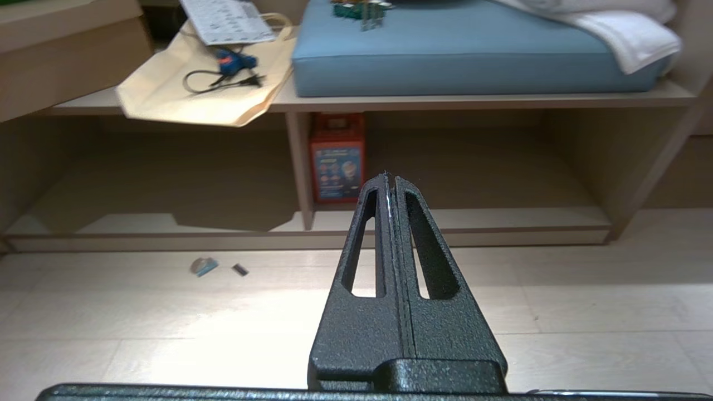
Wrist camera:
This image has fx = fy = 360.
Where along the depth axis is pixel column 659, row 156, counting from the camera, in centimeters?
Maybe 78.6 centimeters.

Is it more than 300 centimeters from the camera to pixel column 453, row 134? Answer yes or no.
no

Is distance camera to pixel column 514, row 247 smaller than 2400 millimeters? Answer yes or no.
yes

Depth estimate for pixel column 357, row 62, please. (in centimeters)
It's about 67.0 centimeters away.

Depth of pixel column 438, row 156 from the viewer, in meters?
Around 1.149 meters.

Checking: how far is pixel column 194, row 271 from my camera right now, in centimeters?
Pixel column 194, row 271 sits about 92.1 centimeters away.

